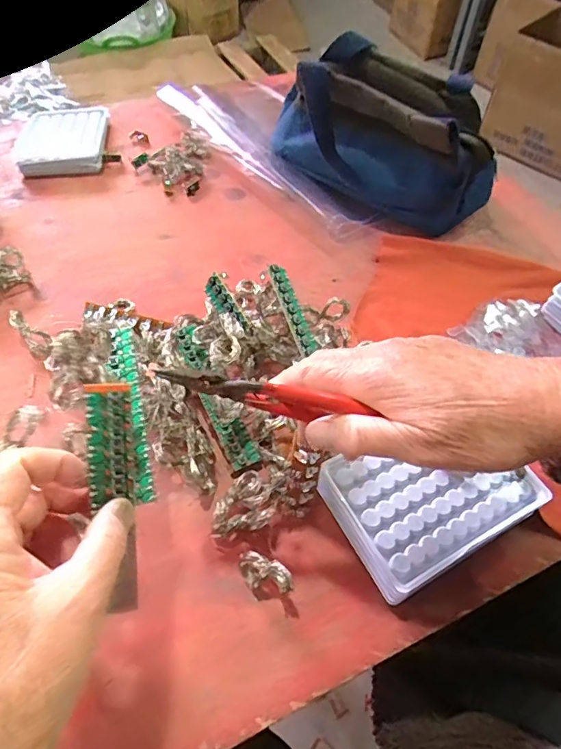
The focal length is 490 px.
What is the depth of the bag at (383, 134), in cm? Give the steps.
Opposite edges: (284, 99), (495, 180)
True span ≈ 23.4 cm
Span in the image = sqrt((495 - 284)^2 + (180 - 99)^2) = 226 px
Depth = focal length * true span / span in the image = 490 * 23.4 / 226 = 50.7 cm
